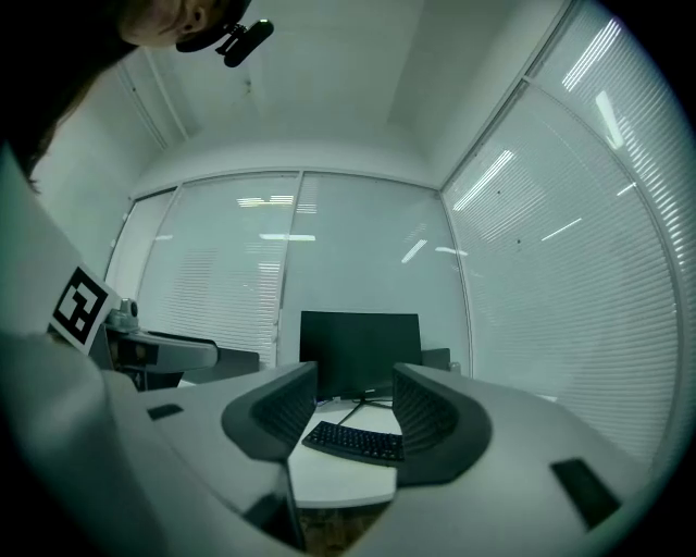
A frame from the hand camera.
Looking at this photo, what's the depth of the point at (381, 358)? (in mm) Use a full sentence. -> The distance between the lens and the point at (381, 358) is 730 millimetres.
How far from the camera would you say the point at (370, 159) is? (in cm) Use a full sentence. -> In this image, the depth of the point at (370, 159) is roughly 139.6 centimetres.
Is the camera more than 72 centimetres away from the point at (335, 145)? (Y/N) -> Y
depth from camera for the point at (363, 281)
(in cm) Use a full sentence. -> Along the camera's viewing axis, the point at (363, 281) is 101.5 centimetres out.
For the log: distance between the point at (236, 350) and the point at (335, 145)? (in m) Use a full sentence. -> The 3D distance between the point at (236, 350) and the point at (335, 145) comes to 1.945 metres.
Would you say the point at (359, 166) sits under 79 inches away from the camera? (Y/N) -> Y
